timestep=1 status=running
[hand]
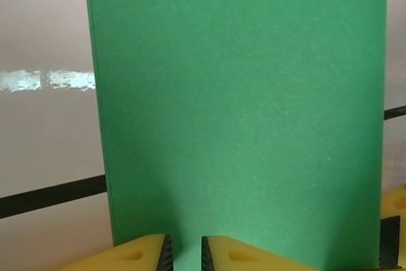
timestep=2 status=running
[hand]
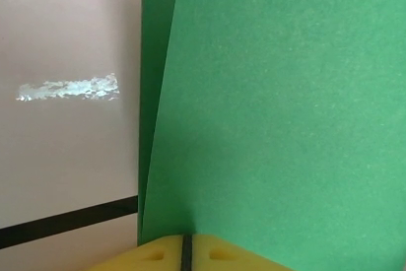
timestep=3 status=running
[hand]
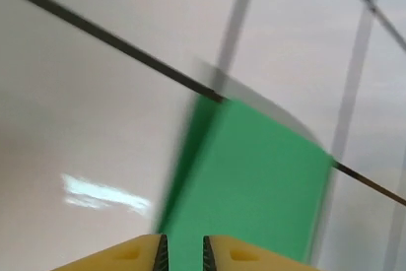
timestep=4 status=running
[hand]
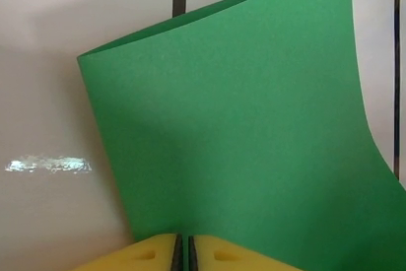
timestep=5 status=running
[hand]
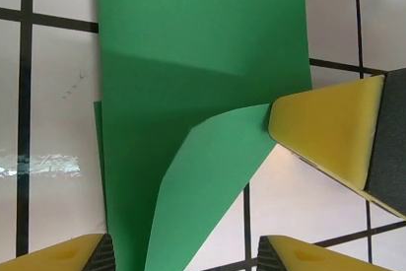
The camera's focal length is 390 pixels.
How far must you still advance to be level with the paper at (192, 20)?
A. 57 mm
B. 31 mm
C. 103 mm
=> C
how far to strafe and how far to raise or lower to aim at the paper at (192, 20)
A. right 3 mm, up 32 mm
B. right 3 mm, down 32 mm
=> A
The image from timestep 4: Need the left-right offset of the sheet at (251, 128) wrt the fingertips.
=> Right 17 mm
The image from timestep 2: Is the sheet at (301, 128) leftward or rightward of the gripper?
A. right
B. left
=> A
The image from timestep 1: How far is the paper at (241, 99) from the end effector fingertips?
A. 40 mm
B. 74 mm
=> A
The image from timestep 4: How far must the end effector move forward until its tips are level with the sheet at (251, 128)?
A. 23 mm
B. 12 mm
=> A
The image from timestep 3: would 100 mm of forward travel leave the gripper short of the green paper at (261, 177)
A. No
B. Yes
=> A
